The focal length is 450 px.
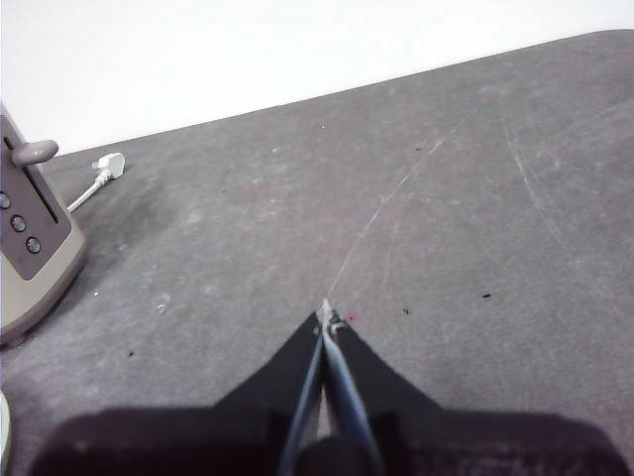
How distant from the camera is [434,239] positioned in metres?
0.357

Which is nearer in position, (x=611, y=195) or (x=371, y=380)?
(x=371, y=380)

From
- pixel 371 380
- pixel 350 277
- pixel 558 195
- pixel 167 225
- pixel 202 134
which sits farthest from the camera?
pixel 202 134

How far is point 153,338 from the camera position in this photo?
0.331 meters

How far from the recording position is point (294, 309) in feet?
1.063

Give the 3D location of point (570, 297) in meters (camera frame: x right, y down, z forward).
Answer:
(0.152, 0.038, 0.279)

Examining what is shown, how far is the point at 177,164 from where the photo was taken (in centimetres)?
62.7

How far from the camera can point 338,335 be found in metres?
0.111

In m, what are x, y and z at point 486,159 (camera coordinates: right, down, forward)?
(0.161, -0.077, 0.446)

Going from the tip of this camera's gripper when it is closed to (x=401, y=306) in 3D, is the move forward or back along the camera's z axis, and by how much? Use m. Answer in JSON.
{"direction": "forward", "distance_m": 0.170}

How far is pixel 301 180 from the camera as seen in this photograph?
0.498 metres

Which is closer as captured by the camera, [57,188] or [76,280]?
[76,280]

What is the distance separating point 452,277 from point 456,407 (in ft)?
0.339

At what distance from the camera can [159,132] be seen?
30.47 inches

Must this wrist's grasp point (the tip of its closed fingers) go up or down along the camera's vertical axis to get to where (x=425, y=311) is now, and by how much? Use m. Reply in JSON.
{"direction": "down", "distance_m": 0.024}

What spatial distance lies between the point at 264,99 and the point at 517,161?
0.464 metres

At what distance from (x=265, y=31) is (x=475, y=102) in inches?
13.65

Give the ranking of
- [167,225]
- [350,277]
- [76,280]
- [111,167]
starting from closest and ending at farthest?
[350,277] < [76,280] < [167,225] < [111,167]

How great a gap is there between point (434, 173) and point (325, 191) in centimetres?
11.2

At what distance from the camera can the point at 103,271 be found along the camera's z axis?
428 millimetres

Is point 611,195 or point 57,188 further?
point 57,188

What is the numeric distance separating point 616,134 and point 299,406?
1.539 ft

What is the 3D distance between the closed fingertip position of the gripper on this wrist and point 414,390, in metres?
0.050

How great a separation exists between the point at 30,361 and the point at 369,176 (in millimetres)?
340

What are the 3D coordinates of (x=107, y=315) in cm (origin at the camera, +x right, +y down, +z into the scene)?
(-17.8, 6.5, 36.6)

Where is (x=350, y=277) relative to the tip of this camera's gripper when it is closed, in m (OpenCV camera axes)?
(0.019, 0.005, 0.207)

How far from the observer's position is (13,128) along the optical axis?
367 mm
